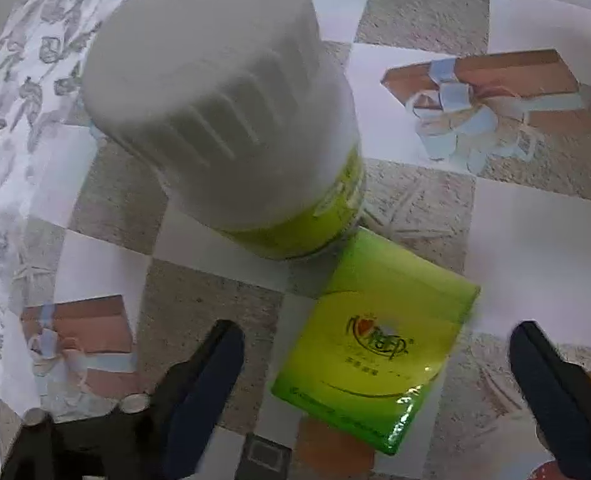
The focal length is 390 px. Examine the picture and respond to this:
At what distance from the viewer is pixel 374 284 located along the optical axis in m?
0.120

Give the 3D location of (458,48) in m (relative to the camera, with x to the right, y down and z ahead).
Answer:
(0.075, -0.093, 0.156)

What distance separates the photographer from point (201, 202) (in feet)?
0.296

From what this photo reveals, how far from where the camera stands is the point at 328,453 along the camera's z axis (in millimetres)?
132

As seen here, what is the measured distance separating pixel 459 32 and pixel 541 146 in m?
0.073

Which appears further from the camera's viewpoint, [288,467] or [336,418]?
[288,467]

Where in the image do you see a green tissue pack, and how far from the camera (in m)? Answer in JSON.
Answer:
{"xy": [375, 345], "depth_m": 0.115}

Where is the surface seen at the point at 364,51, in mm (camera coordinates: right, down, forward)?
(31, -92, 169)

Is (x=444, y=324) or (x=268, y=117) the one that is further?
(x=444, y=324)

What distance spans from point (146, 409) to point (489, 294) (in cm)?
12.0

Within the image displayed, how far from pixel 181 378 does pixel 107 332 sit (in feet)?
0.343

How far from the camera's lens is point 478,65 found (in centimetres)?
15.1

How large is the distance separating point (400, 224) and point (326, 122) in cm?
7.3

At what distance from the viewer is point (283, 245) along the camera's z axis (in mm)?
117

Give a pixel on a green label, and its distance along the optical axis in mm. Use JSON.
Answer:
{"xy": [318, 218], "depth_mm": 108}

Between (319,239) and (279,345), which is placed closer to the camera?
(319,239)

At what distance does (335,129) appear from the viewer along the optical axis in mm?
88

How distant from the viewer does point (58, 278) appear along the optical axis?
0.186 metres

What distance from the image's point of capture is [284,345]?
146mm
